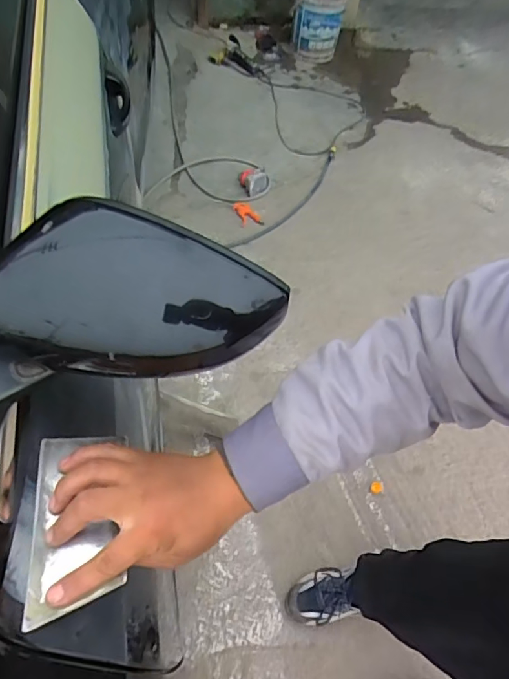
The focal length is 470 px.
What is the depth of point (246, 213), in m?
1.855
